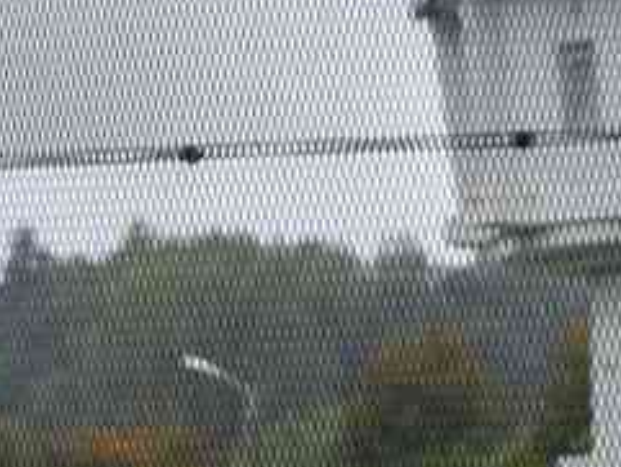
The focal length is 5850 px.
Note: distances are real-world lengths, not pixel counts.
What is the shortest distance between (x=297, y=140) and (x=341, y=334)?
486 mm

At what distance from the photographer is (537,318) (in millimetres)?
14158

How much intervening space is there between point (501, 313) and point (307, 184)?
0.58 meters

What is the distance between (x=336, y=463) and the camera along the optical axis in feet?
47.0

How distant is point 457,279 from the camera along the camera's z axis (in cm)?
1422

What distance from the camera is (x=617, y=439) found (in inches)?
554

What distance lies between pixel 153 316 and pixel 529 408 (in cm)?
99

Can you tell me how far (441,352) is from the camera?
14.2 m

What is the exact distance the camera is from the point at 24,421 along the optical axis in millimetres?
14523

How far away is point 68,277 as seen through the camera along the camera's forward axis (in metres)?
14.6

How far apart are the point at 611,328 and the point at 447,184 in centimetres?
55

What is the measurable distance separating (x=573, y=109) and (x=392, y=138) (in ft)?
1.48

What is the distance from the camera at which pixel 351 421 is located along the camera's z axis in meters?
14.3

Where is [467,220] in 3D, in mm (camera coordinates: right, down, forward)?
(382, -31, 14214)

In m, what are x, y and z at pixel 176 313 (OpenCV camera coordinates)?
(-0.33, 0.20, 14.43)

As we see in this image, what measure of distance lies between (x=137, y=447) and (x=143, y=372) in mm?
185

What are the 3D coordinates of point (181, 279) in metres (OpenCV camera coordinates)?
(-0.32, 0.11, 14.40)

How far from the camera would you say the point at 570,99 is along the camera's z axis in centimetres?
1423
